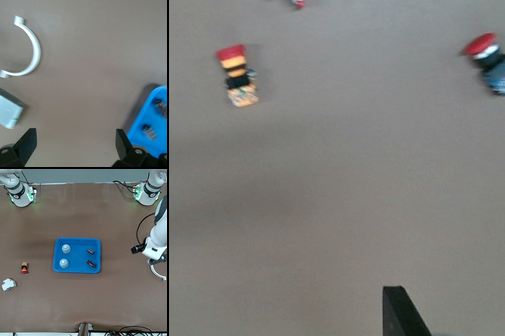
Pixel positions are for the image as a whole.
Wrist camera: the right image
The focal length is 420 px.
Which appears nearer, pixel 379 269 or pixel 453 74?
pixel 453 74

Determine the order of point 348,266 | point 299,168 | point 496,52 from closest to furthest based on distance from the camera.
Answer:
point 496,52 → point 299,168 → point 348,266

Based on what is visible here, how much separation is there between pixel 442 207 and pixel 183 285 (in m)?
0.40

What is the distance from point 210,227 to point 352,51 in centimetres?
31.9

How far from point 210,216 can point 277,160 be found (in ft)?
0.43

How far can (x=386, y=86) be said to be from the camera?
1.837ft

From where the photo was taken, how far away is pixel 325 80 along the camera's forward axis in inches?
21.81

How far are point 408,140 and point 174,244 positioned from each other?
0.37 m

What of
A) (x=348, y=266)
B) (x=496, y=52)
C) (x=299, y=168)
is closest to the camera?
(x=496, y=52)

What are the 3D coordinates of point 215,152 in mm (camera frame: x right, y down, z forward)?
(-170, -21, 570)

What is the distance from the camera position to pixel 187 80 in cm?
54.3

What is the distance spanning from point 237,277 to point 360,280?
0.18 metres

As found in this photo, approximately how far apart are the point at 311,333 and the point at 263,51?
42.4 cm

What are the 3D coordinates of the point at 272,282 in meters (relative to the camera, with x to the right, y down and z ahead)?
(-0.098, 0.170, 0.625)

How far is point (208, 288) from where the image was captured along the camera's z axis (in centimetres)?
62.2

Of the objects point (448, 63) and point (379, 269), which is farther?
point (379, 269)

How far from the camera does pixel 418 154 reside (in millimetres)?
586

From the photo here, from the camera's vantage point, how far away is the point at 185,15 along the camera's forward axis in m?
0.52

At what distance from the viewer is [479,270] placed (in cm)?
63.4

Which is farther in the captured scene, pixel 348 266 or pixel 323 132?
pixel 348 266

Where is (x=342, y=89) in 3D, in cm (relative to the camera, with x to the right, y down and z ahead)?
(0.6, -10.6, 55.8)

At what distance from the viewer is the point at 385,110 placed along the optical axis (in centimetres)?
56.8

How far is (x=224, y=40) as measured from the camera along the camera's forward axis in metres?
0.53
